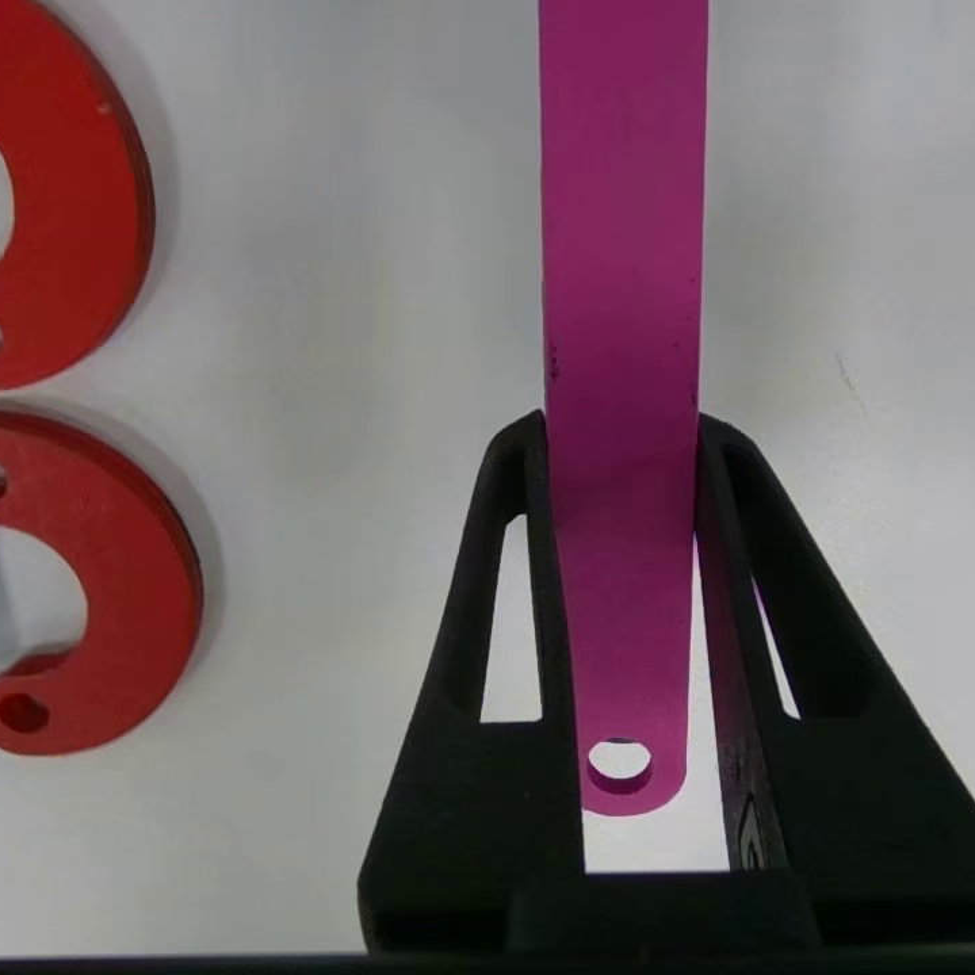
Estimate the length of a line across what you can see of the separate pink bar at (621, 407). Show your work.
Real size ≈ 2.0 cm
Edges: (546, 407), (698, 407)
Apparent size = 698 - 546 = 152 px
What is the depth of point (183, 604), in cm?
17.0
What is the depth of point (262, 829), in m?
0.20
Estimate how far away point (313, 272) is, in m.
0.16
